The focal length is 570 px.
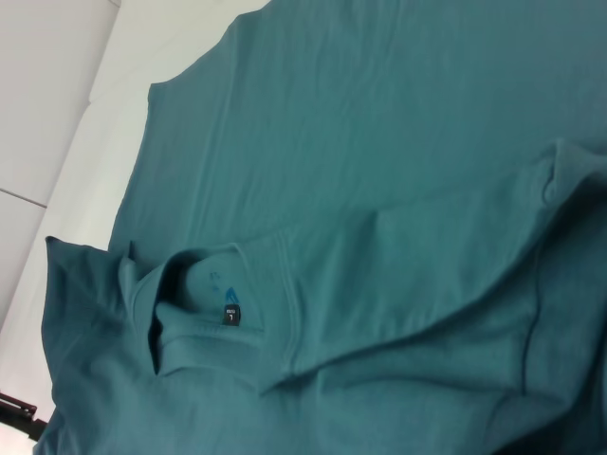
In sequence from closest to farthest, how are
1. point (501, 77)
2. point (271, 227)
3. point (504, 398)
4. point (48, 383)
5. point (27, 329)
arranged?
point (504, 398) → point (501, 77) → point (271, 227) → point (48, 383) → point (27, 329)

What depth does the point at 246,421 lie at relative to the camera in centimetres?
32.3

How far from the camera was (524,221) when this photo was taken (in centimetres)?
23.9

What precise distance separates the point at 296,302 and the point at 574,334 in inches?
5.61

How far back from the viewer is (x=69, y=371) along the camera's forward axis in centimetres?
47.0

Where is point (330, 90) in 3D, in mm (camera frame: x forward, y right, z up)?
(394, 15, 96)

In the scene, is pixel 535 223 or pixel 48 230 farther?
pixel 48 230

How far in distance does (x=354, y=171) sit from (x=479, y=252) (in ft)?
0.364

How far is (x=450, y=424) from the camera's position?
0.232m

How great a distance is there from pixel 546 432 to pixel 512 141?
0.127 m

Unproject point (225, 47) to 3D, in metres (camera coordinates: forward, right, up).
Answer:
(0.569, -0.082, 0.179)

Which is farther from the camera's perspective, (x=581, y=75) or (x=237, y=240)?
(x=237, y=240)

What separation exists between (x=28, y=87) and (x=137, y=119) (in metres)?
0.320

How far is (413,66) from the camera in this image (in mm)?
336

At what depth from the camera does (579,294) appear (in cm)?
22.2

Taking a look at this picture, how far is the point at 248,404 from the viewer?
32.5cm

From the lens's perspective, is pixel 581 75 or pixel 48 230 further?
pixel 48 230

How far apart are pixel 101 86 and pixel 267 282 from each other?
0.717m

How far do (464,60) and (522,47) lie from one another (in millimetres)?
33

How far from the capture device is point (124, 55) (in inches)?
34.63

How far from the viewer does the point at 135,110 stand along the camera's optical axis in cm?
74.1

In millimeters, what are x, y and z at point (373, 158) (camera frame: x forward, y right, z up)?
(332, 37, 41)

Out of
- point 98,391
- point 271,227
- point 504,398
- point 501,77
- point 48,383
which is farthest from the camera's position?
point 48,383
